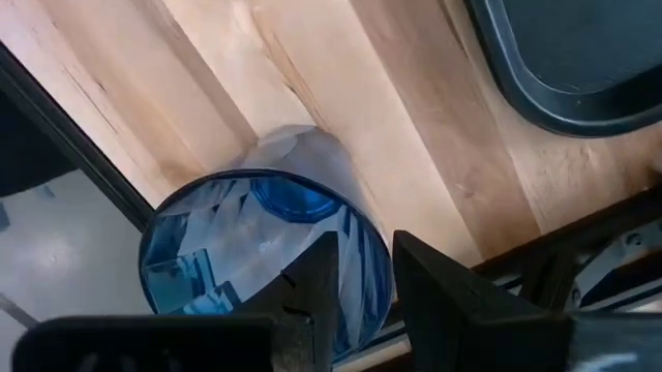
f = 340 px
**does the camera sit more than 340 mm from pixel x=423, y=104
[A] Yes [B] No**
B

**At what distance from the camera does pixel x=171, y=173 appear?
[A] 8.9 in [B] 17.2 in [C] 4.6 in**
A

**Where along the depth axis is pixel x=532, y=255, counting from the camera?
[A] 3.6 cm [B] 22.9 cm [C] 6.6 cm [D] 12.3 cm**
B

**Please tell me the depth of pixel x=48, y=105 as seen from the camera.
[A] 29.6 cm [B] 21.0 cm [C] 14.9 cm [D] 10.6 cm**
B

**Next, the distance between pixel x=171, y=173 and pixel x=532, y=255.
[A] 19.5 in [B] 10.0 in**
B

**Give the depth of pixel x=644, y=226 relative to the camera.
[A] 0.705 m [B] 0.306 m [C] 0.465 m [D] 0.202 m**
D

